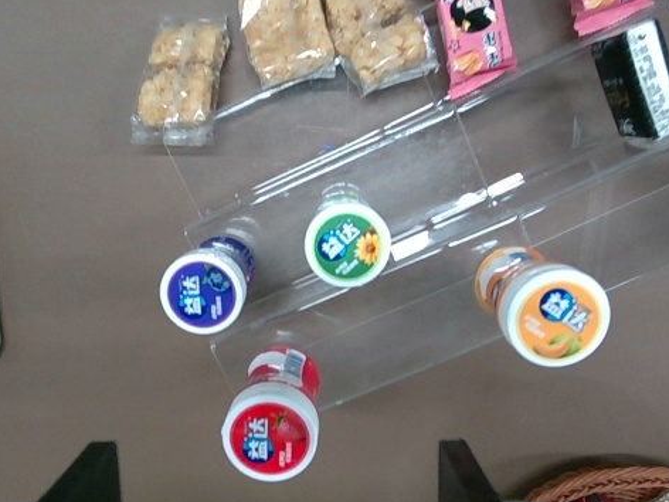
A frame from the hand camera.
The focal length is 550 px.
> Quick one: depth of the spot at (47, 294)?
53.2 cm
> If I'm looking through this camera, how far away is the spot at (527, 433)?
55.3 cm
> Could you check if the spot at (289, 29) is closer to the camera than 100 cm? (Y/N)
Y
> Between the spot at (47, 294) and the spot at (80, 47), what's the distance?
23.9 cm
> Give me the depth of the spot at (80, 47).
49.3 cm
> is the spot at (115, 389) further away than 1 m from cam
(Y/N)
N
